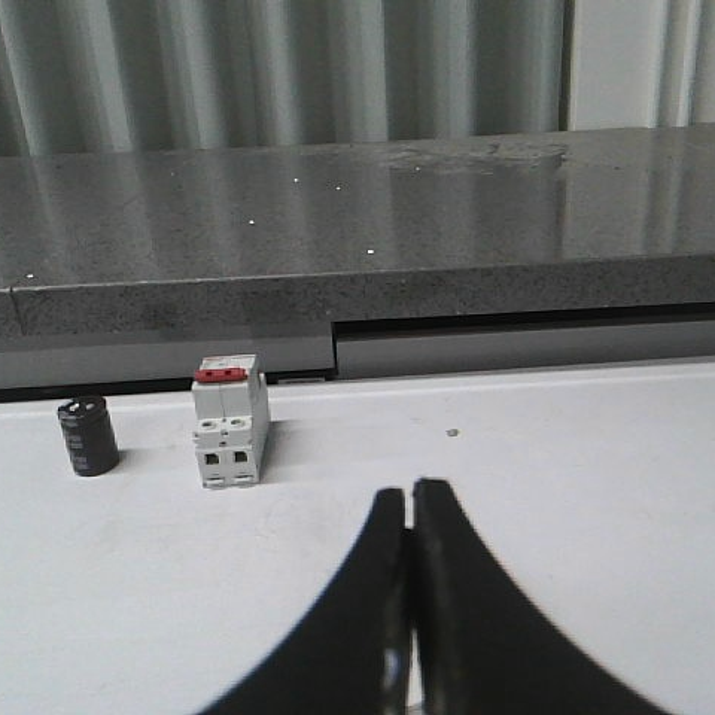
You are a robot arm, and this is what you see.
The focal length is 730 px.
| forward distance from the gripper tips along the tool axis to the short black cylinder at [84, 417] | 12.8 in |
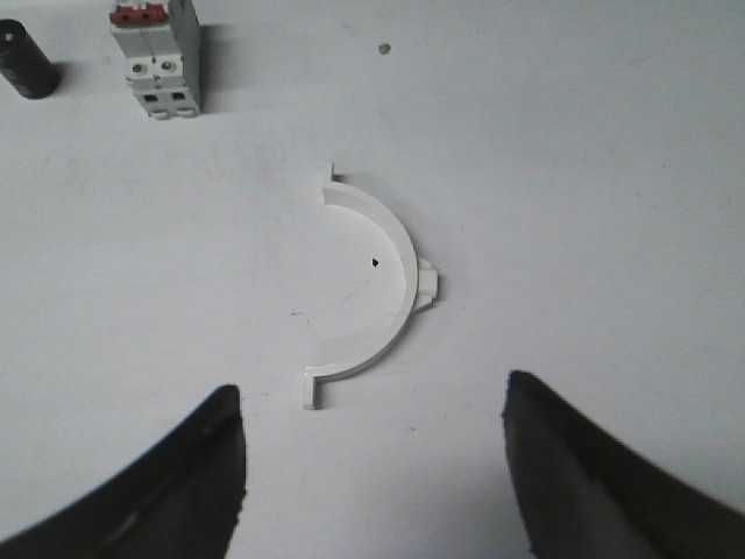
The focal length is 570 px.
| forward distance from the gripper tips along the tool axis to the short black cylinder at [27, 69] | 11.6 in |
